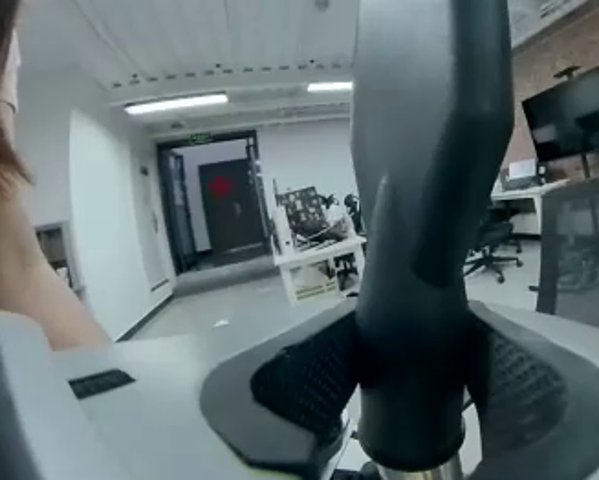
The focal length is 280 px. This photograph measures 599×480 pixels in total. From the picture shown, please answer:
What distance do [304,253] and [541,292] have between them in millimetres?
1552

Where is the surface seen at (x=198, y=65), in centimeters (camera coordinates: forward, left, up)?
(314.3, 139.0, 201.0)

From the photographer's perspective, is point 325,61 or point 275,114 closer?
point 325,61

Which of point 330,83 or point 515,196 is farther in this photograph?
point 330,83

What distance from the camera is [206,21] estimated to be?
2.30 meters

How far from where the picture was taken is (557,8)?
1.31 meters

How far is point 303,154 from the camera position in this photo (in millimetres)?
5414

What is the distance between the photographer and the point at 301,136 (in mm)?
5370

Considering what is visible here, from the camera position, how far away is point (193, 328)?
3.56 metres

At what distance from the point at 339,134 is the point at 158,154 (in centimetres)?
361.5

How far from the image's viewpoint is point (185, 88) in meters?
3.44

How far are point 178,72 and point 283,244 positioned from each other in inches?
111.03

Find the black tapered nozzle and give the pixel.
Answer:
[425,59]

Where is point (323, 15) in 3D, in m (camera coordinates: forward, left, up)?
(2.311, -0.064, 2.248)

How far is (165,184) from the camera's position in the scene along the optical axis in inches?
219.88

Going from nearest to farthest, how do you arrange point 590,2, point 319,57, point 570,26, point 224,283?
point 590,2
point 570,26
point 319,57
point 224,283

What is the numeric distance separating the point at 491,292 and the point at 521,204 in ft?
4.29

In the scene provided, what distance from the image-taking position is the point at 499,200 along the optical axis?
2601 millimetres
